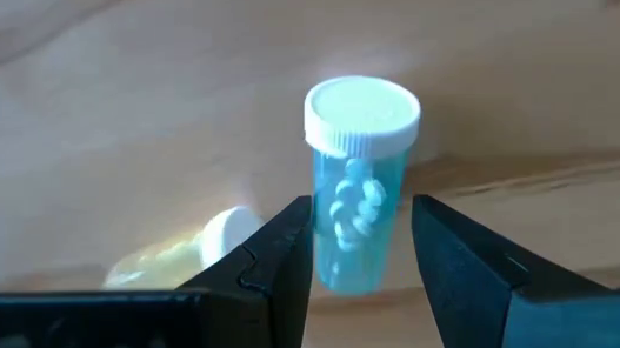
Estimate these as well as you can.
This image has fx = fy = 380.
Query: How long is a straight line from the fingertips to the pale green bottle? (in centimeters)
Result: 1.2 centimeters
